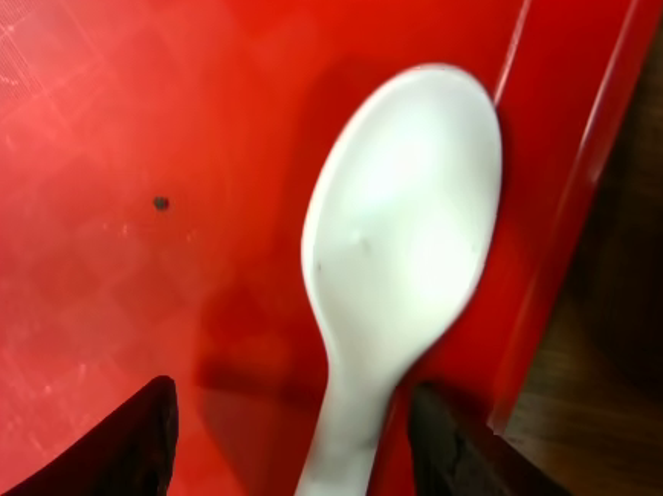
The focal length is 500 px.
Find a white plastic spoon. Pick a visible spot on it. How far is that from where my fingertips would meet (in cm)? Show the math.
Where the fingertips would meet: pixel (291, 402), depth ≈ 9.5 cm
White plastic spoon: pixel (405, 197), depth ≈ 8.3 cm
Forward = object depth − fingertip depth = 8.3 − 9.5 = -1.2 cm
Right of the fingertips ≈ 1.9 cm
Down from the fingertips ≈ -3.9 cm
Total distance = √(forward² + right² + down²) = √((-1.2)² + 1.9² + (-3.9)²) = 4.5 cm
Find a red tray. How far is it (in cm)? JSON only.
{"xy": [55, 84], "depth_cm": 8.7}
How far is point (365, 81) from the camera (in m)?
0.085
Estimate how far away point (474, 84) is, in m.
0.080
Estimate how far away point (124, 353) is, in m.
0.097
